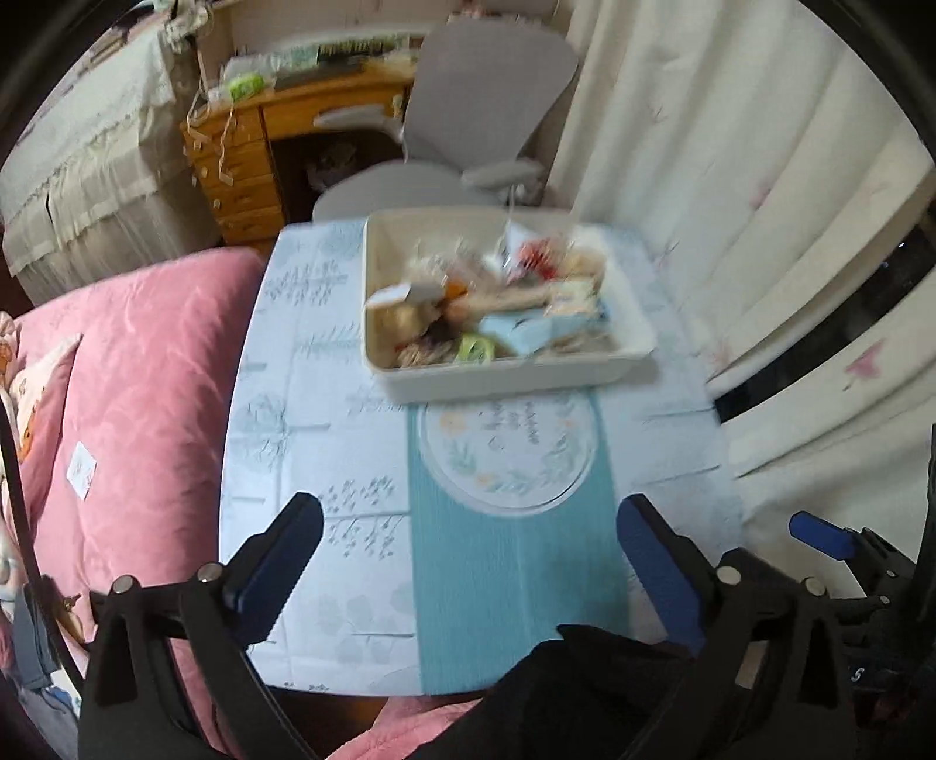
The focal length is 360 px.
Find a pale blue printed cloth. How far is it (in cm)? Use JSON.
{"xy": [328, 421], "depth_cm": 38.2}
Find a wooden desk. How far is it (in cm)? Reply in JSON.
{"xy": [246, 152], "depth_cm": 87.8}
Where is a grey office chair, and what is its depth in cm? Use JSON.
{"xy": [468, 117], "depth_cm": 72.8}
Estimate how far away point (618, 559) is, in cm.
34.3
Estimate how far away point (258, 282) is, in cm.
69.6
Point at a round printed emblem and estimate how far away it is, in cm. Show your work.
Location: (509, 451)
Opposite edges: (504, 400), (514, 515)
Size in the image = √((514 − 504)² + (515 − 400)²) = 115 px
Real size ≈ 12.9 cm
Distance from the camera = focal length × real size ÷ size in the image = 360 × 12.9 ÷ 115 = 40.4 cm
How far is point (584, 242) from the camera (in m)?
0.477
